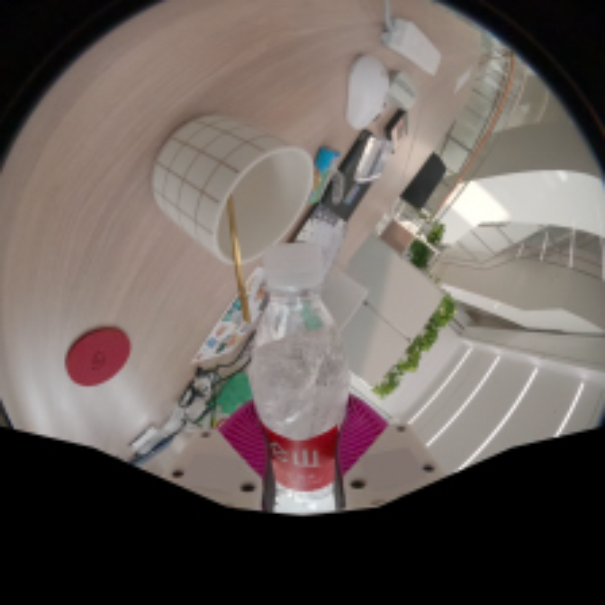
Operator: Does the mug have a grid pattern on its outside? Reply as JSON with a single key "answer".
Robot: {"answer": "yes"}
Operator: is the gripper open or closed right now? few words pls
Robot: Closed around a bottle
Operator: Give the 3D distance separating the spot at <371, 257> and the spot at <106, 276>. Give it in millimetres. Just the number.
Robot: 2918
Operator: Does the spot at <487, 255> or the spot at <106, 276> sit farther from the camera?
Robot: spot at <487, 255>
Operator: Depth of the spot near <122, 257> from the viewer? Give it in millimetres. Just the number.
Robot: 135
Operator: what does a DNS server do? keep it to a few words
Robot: Translates domain names to IP addresses
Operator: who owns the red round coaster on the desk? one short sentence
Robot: I can't tell from the photo who owns the coaster.
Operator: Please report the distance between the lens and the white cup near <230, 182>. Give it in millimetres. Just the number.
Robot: 93
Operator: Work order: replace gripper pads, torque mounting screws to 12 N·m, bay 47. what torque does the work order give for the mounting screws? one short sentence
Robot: The mounting screws should be torqued to 12 N·m.
